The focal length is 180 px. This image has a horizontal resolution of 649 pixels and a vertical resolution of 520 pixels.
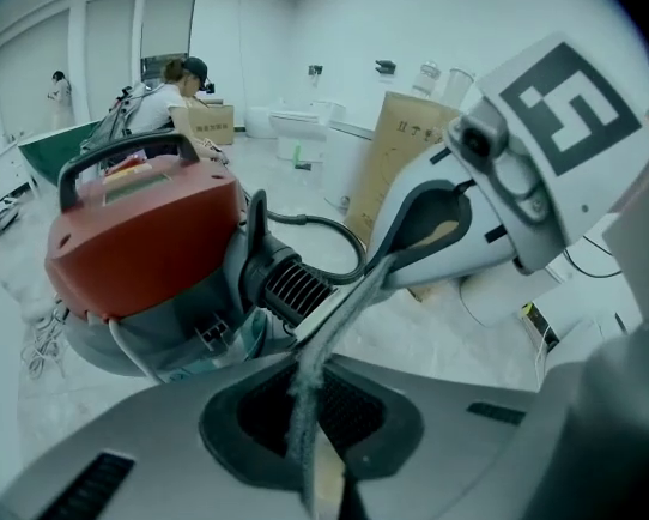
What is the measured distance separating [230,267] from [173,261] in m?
0.04

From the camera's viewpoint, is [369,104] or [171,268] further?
[369,104]

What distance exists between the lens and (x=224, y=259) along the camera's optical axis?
135 millimetres

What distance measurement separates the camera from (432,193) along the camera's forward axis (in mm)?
120

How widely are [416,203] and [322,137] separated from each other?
1.93 m

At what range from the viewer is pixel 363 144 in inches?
32.08

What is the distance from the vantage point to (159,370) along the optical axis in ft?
0.35

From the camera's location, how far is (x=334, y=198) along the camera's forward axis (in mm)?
1096

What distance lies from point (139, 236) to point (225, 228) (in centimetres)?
6.4

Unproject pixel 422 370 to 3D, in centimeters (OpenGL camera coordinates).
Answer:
(32.0, -34.9, -49.4)

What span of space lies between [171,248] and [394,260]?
157 mm

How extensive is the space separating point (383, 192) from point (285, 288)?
71.2 cm

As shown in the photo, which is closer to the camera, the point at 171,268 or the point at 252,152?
the point at 171,268

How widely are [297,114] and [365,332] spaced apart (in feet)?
5.89

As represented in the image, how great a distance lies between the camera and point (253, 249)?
5.34 inches

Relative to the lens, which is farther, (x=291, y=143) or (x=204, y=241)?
(x=291, y=143)

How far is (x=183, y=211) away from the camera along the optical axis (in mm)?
94

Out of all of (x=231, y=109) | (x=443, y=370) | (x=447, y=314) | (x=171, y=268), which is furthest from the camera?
(x=231, y=109)

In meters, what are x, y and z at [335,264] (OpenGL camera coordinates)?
(0.047, -0.017, -0.742)

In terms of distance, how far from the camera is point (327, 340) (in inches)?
3.94

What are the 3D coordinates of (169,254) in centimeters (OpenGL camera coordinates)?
(-10.1, 0.4, -9.4)

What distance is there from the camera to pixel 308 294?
0.423 feet

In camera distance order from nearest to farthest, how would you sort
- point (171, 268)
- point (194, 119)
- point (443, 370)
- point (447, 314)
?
point (171, 268) → point (443, 370) → point (447, 314) → point (194, 119)
